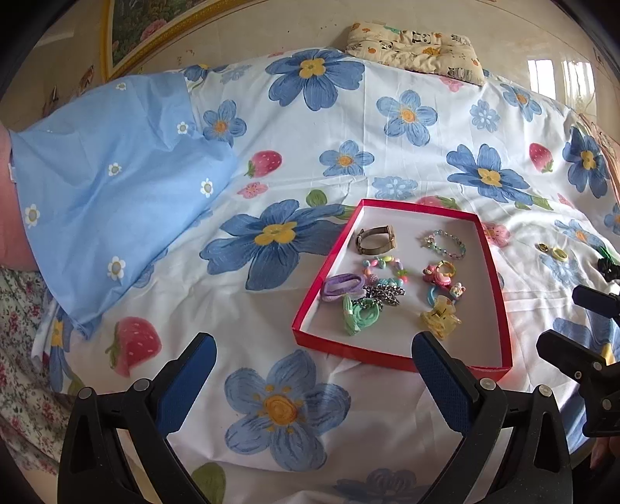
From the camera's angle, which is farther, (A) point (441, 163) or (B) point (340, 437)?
(A) point (441, 163)

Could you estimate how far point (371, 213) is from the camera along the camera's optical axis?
1.354 ft

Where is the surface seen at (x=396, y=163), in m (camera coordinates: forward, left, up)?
(0.586, -0.225, 0.279)

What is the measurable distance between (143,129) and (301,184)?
21.90 inches

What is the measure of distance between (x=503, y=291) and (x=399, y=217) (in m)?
0.22

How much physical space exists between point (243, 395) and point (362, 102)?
694 millimetres

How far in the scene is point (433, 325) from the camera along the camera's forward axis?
207 mm

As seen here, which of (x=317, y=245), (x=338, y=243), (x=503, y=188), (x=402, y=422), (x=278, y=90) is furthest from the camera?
(x=278, y=90)

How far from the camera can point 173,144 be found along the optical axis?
0.60 meters

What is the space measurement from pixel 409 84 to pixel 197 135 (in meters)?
0.69

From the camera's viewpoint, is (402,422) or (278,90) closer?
(402,422)

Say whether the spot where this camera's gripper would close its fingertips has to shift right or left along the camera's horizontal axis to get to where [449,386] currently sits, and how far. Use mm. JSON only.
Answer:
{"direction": "right", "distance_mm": 52}

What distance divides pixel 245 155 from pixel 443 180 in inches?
23.15

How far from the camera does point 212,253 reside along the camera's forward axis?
1.325ft

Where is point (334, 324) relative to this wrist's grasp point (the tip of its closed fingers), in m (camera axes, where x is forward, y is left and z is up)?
(0.115, -0.022, -0.027)

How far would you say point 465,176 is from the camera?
0.54 m

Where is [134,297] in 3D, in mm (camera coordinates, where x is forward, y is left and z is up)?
(331, 316, -56)

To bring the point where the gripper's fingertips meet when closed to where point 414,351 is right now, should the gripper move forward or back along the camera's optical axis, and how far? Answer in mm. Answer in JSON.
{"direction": "back", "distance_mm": 24}

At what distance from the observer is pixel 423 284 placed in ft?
0.89

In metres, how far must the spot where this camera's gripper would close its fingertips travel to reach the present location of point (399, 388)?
0.12

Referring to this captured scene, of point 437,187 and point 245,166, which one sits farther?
point 245,166

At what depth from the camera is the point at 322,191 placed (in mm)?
555

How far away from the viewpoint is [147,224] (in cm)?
41.6

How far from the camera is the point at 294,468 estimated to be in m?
0.17

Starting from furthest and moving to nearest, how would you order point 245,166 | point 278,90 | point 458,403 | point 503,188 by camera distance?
point 245,166, point 278,90, point 503,188, point 458,403

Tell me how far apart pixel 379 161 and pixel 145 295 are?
24.85 inches

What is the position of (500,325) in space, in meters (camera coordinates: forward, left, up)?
(0.188, -0.195, -0.063)
